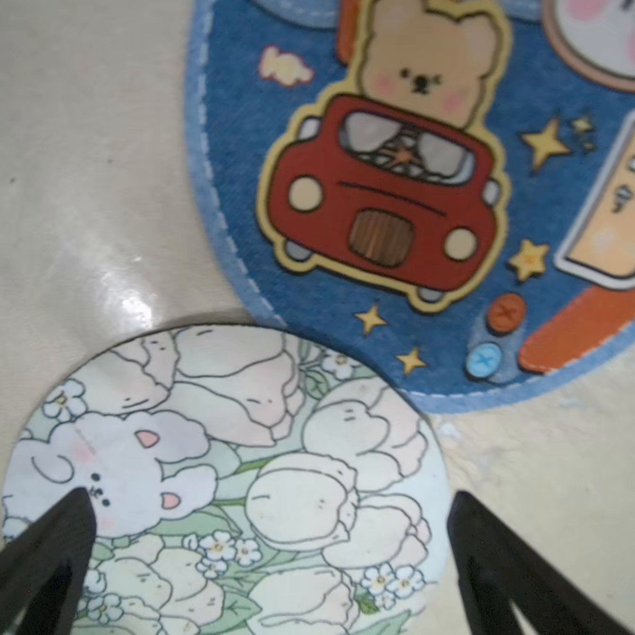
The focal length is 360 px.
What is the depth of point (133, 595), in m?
0.152
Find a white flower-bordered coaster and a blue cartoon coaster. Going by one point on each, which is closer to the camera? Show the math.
White flower-bordered coaster: pixel (252, 459), depth ≈ 13.5 cm
Blue cartoon coaster: pixel (478, 177), depth ≈ 10.9 cm
Depths: 10.9 < 13.5
Closer to the camera: blue cartoon coaster
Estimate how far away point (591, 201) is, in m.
0.113
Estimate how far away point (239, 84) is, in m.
0.100
